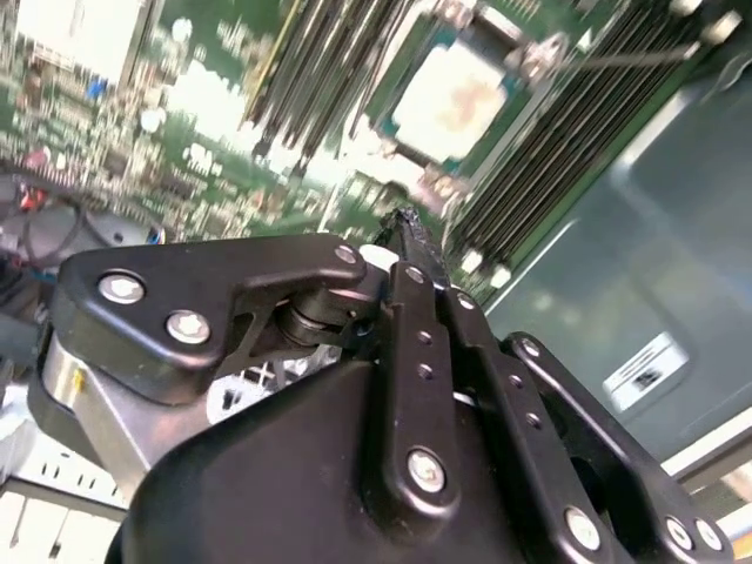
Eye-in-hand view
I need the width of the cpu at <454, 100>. 4.3cm
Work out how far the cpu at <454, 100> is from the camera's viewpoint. 21.9cm
